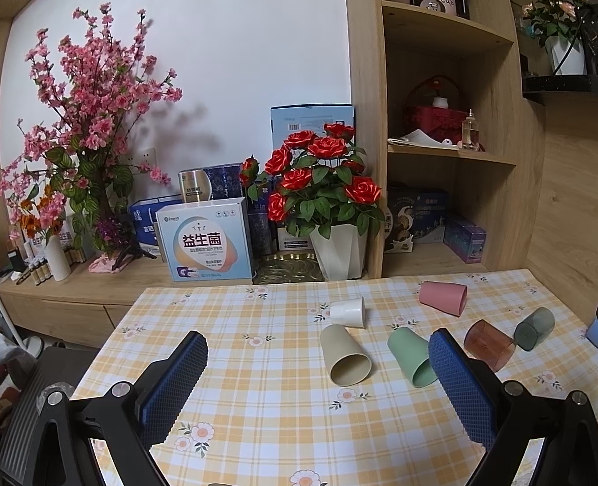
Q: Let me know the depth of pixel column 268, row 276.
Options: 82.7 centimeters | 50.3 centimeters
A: 82.7 centimeters
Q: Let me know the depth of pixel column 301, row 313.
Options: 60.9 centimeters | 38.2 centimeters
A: 60.9 centimeters
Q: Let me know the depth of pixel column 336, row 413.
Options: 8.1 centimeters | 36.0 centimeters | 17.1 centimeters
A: 36.0 centimeters
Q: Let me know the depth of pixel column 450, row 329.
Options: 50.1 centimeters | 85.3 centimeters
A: 50.1 centimeters
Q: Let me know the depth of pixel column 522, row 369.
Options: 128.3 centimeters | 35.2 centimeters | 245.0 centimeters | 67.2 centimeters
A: 35.2 centimeters
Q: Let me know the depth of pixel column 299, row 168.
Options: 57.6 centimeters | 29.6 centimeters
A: 57.6 centimeters
